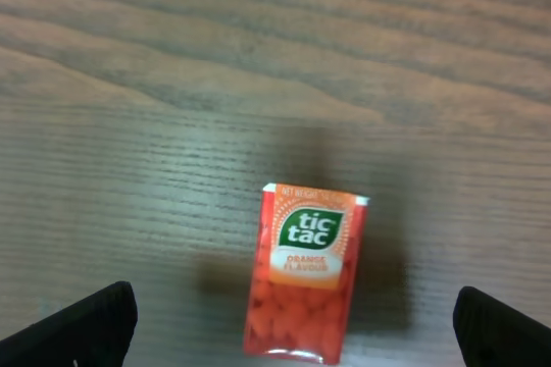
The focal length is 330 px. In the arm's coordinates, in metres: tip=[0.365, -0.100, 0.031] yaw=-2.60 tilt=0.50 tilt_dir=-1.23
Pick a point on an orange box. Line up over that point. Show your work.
Orange box: pixel (307, 332)
Going straight down, the gripper lands at: (286, 289)
Offset right in the image ≈ 0.008 m
Offset up in the image ≈ -0.015 m
Image right, in the arm's axes = (cos(yaw), sin(yaw)) = (cos(-2.60), sin(-2.60)) = (-0.857, -0.516)
Image up, in the arm's axes = (-sin(yaw), cos(yaw)) = (0.516, -0.857)
Move = offset right * image right + offset up * image up = 0.008 * (-0.857, -0.516) + (-0.015) * (0.516, -0.857) = (-0.015, 0.009) m
Target = tip + move = (0.365, -0.100) + (-0.015, 0.009) = (0.350, -0.091) m
Distance to move = sqrt((-0.015)^2 + 0.009^2) = 0.017 m
Already lined up (within 0.02 m)? 0.017 < 0.02, so yes
